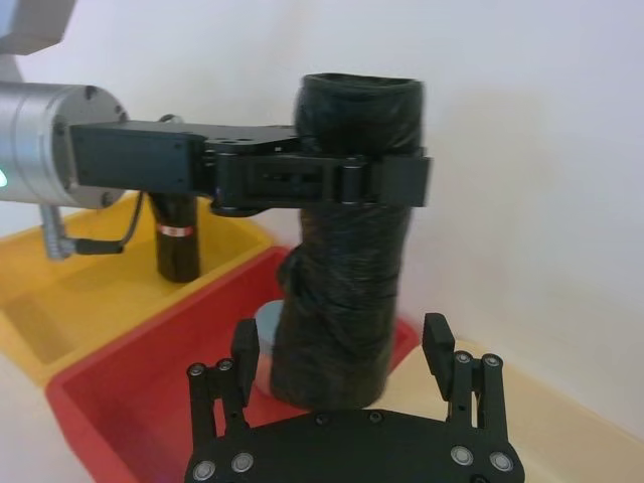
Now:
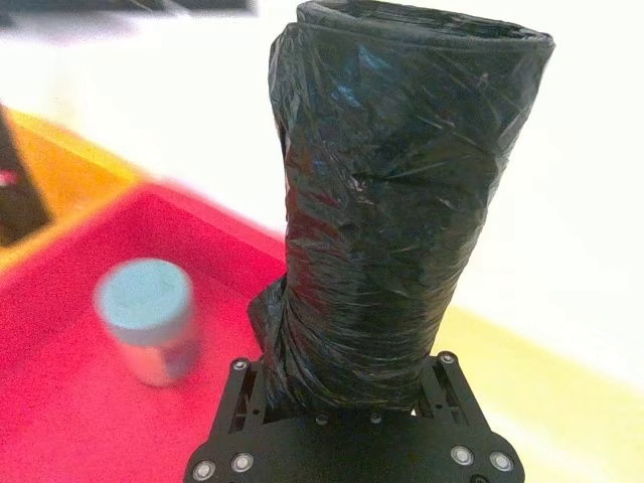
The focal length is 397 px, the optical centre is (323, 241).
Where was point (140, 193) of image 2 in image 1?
[268, 252]
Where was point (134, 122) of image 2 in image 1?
hidden
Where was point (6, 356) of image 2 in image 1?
[172, 359]
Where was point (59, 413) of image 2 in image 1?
hidden
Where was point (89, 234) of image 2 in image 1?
[237, 279]
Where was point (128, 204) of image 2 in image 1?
[263, 261]
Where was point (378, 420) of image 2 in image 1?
on the gripper
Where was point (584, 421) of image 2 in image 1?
out of view
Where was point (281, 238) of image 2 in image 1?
hidden
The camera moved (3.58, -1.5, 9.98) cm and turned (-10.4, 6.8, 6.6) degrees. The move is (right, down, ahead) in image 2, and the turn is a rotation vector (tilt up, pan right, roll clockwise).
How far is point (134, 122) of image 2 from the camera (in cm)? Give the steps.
Same point in image 1: hidden, so can't triangulate
Depth: about 29.5 cm
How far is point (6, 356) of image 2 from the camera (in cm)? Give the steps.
Same point in image 1: (172, 359)
Lens distortion: small
Corrected for the turn = (172, 359) rotated by (10.4, -6.8, -6.6) degrees = (134, 307)
Shift in x = 134 - 6 = 128 px
Pixels from centre = 134 - 323 = -189 px
Depth = (focal length * move right - pixels from centre * move ahead) / shift = (397 * 3.58 - (-189) * 9.98) / 128 = (1421.26 - (-1886.22)) / 128 = 3307.48 / 128 = 25.8 cm
